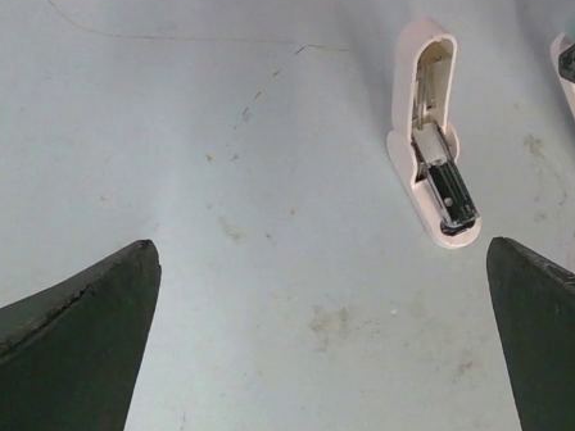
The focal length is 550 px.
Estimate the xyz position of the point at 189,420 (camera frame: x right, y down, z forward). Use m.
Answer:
(-0.041, 0.087, 0.245)

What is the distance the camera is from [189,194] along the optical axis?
0.267 metres

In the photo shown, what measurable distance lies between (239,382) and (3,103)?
6.76 inches

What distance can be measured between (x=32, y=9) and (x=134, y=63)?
58mm

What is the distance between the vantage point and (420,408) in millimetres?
254

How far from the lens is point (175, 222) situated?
0.264 m

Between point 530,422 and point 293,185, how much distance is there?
0.174 metres

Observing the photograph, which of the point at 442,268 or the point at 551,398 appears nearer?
the point at 551,398

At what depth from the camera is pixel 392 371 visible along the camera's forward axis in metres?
0.257

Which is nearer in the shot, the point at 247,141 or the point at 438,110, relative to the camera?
the point at 438,110

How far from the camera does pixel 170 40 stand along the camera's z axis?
0.935 feet

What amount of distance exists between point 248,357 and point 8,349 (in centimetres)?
17.6

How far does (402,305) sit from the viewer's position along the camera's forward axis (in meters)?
0.264

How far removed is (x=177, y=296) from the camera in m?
0.256

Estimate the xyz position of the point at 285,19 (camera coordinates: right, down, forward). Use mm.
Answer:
(-1, -106, 294)

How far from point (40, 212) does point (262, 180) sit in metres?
0.102

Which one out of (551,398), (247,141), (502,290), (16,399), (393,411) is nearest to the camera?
(16,399)

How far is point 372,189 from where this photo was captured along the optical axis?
27.6 cm

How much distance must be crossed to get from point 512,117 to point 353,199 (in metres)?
0.104

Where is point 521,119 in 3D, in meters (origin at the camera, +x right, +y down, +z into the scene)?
(0.130, -0.053, 0.294)

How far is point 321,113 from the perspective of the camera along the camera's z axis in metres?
0.283

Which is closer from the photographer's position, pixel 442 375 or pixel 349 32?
pixel 442 375

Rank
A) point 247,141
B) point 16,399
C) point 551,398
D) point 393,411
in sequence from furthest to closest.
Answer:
point 247,141, point 393,411, point 551,398, point 16,399
